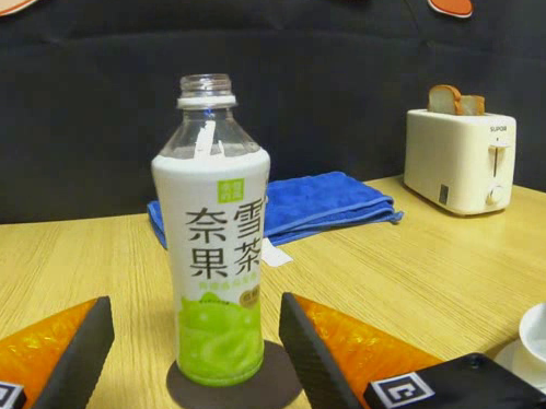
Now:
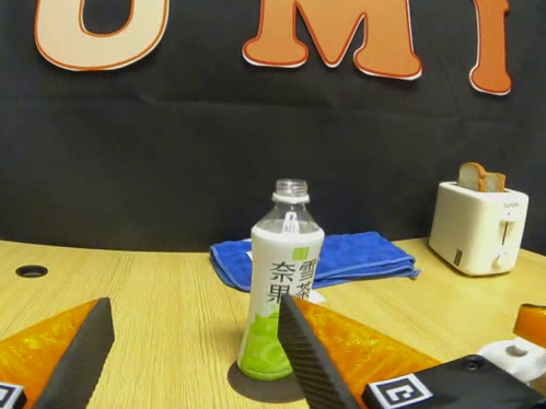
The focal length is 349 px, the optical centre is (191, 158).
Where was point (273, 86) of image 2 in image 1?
[199, 11]
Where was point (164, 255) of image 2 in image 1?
[95, 222]
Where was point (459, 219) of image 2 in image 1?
[438, 149]
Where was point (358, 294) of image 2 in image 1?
[332, 248]
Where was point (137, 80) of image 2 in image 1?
[41, 21]
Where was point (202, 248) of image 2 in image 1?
[139, 209]
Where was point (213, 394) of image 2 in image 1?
[150, 397]
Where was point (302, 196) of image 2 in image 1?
[224, 95]
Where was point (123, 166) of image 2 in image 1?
[33, 122]
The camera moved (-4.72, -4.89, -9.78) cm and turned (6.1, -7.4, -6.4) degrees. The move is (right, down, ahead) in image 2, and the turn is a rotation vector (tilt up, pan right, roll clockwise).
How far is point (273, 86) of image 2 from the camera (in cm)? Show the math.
Same point in image 1: (199, 11)
Lens distortion: too large to triangulate
Estimated depth ~ 60.8 cm
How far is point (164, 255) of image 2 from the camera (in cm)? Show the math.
Same point in image 1: (95, 222)
Lens distortion: too large to triangulate
Estimated depth ~ 63.3 cm
